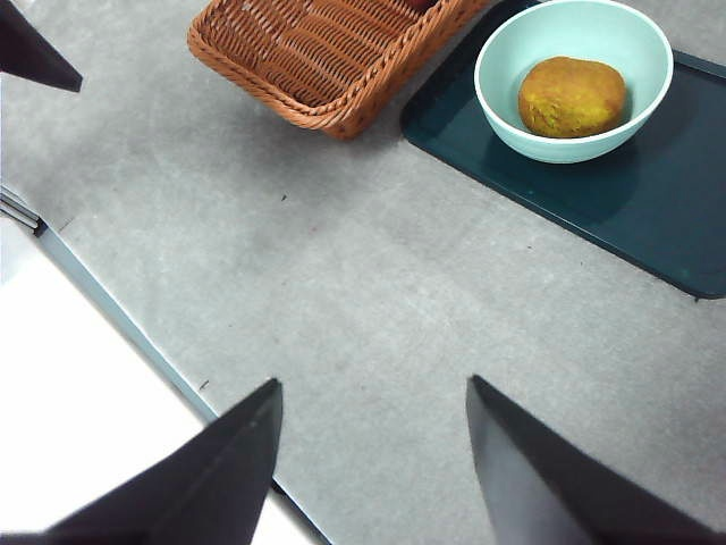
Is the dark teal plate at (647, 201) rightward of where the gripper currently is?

yes

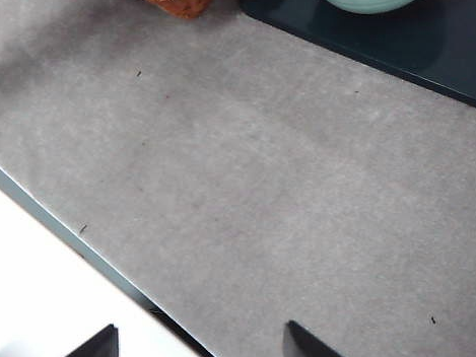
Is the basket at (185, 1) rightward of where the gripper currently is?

no

